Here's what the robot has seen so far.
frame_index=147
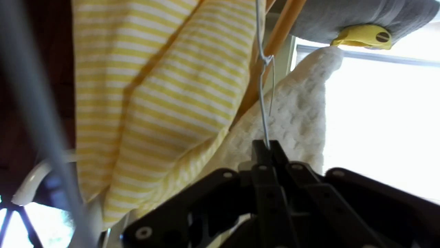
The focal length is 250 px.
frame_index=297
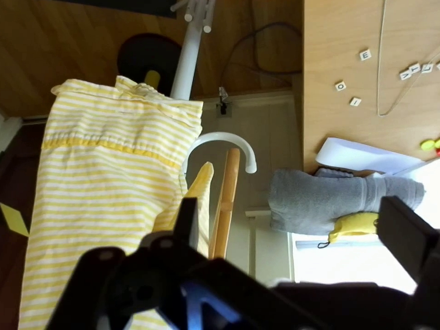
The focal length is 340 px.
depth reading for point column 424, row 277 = 8.9 cm
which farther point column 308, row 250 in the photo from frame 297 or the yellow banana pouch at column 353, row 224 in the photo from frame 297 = point column 308, row 250 in the photo from frame 297
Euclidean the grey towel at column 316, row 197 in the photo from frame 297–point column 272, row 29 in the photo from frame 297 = 83.4 cm
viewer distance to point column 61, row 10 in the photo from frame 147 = 118.7 cm
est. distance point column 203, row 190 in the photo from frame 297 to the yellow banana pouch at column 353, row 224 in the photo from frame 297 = 64.8 cm
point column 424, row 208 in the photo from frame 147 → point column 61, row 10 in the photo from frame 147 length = 148.5 cm
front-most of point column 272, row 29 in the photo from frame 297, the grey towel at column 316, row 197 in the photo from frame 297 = the grey towel at column 316, row 197 in the photo from frame 297
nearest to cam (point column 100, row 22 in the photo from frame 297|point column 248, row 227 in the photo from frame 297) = point column 248, row 227 in the photo from frame 297
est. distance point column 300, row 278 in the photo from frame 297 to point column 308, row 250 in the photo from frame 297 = 10.0 cm
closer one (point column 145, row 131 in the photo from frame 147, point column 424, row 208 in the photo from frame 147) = point column 424, row 208 in the photo from frame 147
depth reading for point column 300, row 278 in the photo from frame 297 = 106.8 cm
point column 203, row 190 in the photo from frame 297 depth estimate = 39.8 cm
